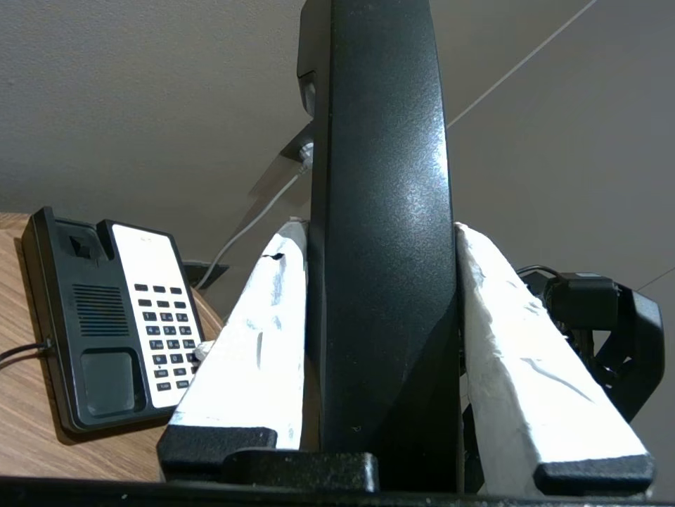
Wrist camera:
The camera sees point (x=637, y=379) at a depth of 27 centimetres.
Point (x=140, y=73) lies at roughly 49 centimetres from the camera.
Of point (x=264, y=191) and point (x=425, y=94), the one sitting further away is point (x=264, y=191).
